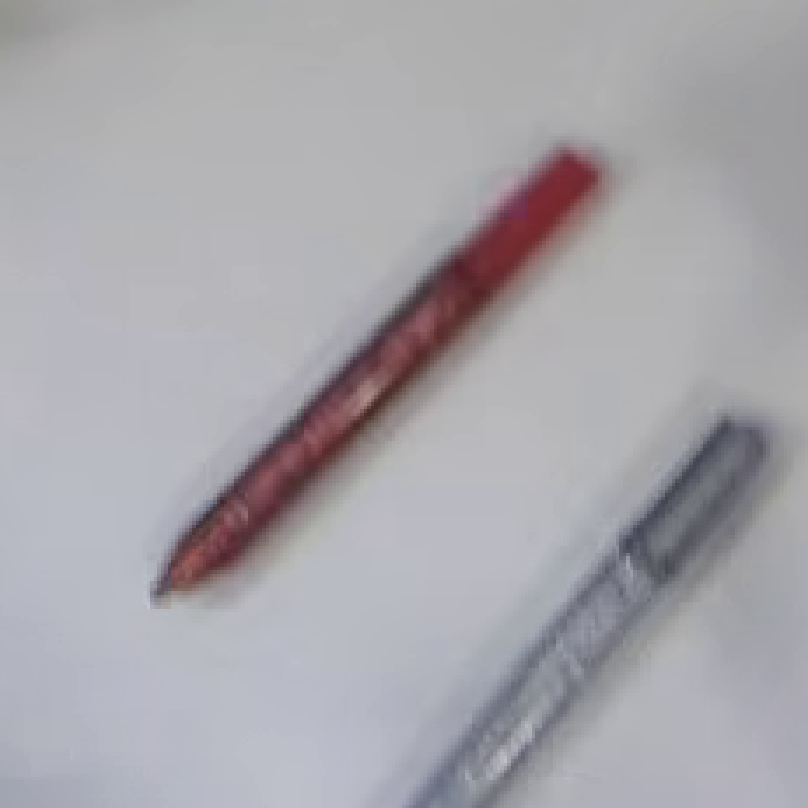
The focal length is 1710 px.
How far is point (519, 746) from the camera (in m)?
0.352
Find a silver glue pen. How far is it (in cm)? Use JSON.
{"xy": [659, 561], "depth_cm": 34.0}
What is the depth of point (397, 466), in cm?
36.9
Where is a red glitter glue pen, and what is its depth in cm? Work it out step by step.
Position in the image: (480, 271)
Endpoints: (156, 593), (589, 160)
Apparent span = √((589 − 156)² + (593 − 160)²) = 612 px
True span ≈ 13.0 cm
Depth = focal length × true span / apparent span = 1710 × 13.0 / 612 = 36.3 cm
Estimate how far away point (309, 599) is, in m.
0.374
